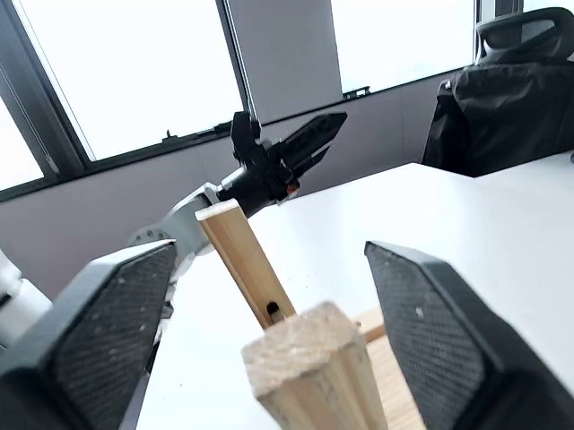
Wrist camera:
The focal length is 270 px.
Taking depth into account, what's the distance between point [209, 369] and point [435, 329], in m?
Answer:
0.377 m
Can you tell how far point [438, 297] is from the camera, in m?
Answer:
0.062 m
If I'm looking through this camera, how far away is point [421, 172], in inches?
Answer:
32.1 in
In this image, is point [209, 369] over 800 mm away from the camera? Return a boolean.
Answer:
false
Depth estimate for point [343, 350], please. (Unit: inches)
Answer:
4.2 in
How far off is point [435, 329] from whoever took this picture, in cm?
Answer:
6.4 cm
